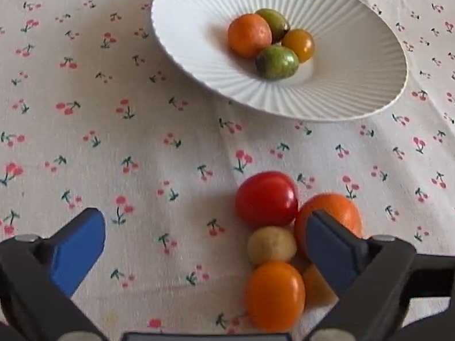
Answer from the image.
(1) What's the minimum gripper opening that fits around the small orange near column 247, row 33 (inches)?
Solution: 1.5
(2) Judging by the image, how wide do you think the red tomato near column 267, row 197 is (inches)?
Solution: 1.4
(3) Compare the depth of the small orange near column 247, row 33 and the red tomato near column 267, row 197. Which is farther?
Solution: small orange
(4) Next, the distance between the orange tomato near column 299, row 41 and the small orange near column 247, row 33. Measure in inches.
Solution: 1.8
